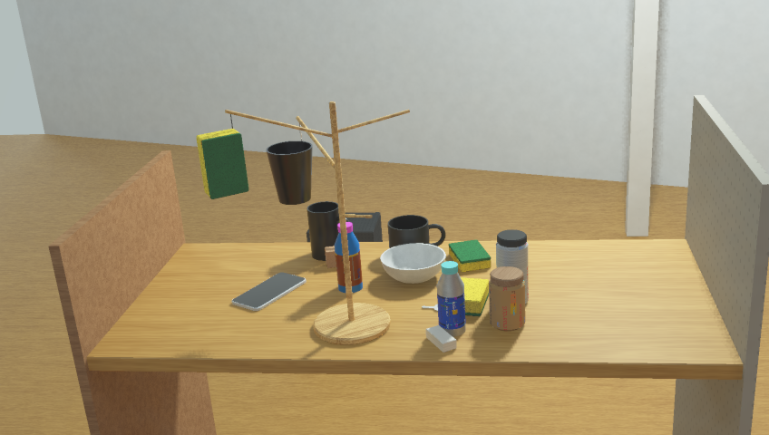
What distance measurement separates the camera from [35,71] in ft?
21.452

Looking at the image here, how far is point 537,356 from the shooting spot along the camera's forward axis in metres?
1.540

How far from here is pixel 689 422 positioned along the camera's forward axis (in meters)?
1.941

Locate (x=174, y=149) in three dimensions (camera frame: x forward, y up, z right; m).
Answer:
(6.098, 0.464, -1.443)

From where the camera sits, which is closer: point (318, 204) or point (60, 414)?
point (318, 204)

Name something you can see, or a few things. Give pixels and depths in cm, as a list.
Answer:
- mug [412, 230]: 191.1 cm
- jar [507, 298]: 159.8 cm

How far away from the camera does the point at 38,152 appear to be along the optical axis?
6260 millimetres

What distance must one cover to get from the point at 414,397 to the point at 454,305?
153.1 centimetres

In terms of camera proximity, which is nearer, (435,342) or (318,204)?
(435,342)

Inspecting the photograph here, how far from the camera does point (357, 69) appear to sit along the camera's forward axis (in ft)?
17.659

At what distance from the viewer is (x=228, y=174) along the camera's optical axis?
1.438 metres

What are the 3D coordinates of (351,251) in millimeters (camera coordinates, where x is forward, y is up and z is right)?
(1787, -68, -67)

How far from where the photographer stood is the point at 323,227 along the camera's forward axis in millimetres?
1949

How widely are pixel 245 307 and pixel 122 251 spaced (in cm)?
27.6

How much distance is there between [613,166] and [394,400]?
94.98 inches

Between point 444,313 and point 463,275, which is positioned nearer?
point 444,313

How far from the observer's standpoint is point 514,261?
1.670 metres

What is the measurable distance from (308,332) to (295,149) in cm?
35.0
